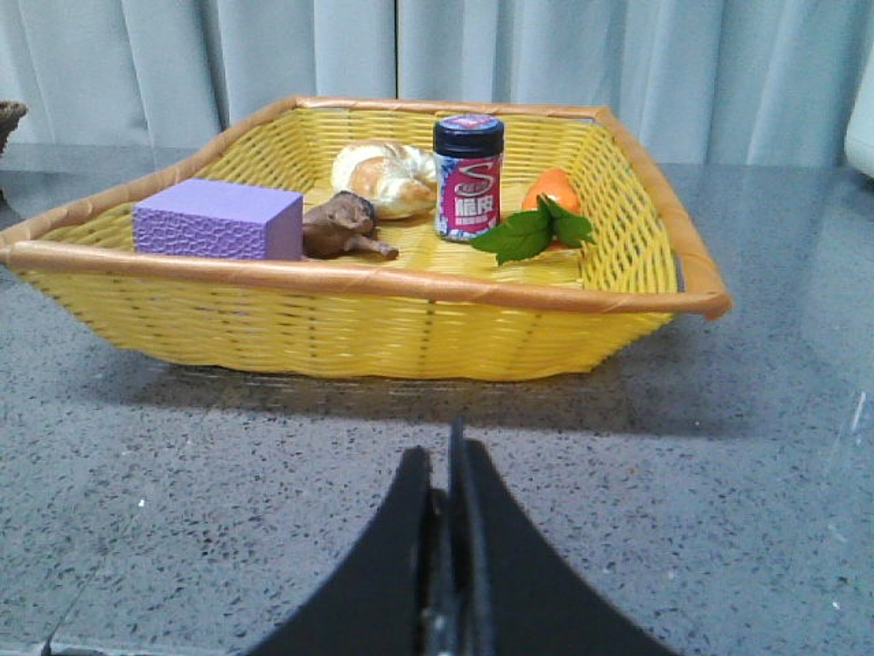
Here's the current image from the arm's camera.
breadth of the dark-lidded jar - 4.3 cm
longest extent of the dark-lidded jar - 8.4 cm
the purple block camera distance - 29.7 cm
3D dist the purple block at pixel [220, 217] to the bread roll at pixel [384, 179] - 19.9 cm
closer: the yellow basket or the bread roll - the yellow basket
